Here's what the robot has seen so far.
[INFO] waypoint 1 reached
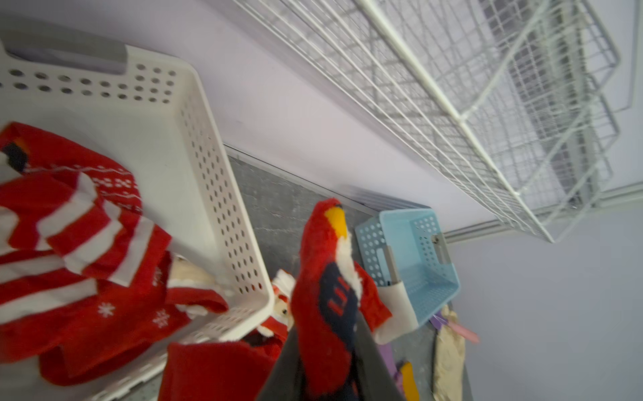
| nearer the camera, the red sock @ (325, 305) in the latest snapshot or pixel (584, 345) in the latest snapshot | The red sock @ (325, 305) in the latest snapshot. |
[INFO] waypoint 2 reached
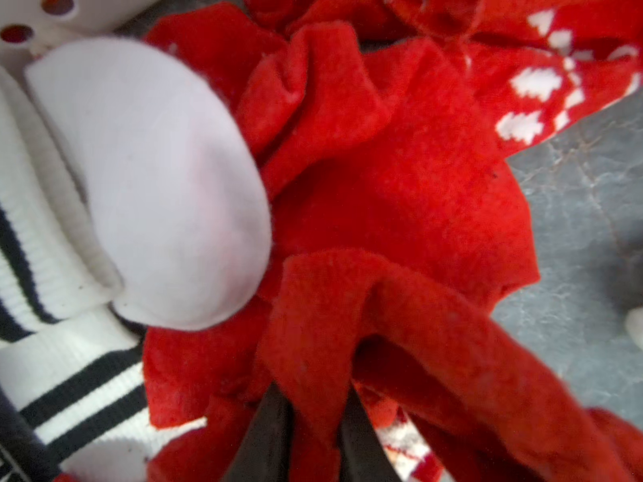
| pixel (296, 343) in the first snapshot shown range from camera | 6.3 cm. |
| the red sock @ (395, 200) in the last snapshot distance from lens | 8.0 cm. |
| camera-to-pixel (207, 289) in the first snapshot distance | 25.3 cm. |
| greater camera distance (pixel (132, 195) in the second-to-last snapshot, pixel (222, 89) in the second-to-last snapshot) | Pixel (222, 89) in the second-to-last snapshot. |
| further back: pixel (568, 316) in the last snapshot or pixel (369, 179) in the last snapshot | Pixel (568, 316) in the last snapshot. |
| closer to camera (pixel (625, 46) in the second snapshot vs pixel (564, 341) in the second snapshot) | Pixel (625, 46) in the second snapshot. |
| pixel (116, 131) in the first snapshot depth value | 26.6 cm. |
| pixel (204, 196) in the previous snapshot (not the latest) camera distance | 30.1 cm. |
